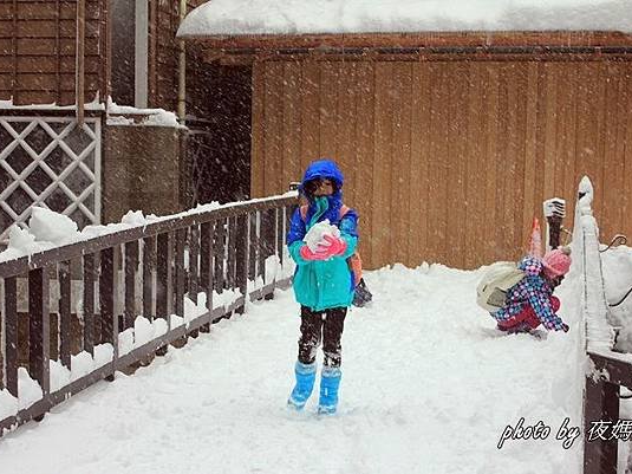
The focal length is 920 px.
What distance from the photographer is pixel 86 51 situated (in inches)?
491

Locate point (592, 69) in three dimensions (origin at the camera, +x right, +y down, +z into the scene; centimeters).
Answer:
(388, -235, 1287)

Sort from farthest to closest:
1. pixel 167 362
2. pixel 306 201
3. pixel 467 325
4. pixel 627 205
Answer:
pixel 627 205
pixel 467 325
pixel 167 362
pixel 306 201

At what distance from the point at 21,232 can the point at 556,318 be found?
477cm

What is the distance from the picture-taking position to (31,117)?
12.6m

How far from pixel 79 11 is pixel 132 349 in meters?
6.67

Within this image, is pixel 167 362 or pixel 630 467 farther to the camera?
pixel 167 362

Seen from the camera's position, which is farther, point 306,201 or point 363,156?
point 363,156

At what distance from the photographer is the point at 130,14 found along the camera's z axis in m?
14.1

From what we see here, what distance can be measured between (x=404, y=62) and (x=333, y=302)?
25.8 ft

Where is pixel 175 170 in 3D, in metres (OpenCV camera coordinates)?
(-1.89, -0.89, 12.38)

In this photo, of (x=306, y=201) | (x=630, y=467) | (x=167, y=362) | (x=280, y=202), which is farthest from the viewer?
(x=280, y=202)

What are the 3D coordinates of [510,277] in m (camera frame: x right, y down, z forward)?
(1.86, 0.38, 8.76)

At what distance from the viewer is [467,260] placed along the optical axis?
43.7ft

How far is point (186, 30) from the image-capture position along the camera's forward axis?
484 inches

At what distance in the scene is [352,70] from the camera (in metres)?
13.4

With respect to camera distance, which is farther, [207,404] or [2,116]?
[2,116]

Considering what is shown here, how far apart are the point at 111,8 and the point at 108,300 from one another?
27.6 ft

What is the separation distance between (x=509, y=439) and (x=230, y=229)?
4.78m

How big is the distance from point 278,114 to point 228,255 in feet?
15.4

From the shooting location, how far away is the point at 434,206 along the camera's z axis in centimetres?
1337

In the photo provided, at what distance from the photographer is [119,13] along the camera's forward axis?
1415 cm

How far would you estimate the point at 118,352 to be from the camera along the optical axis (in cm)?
686
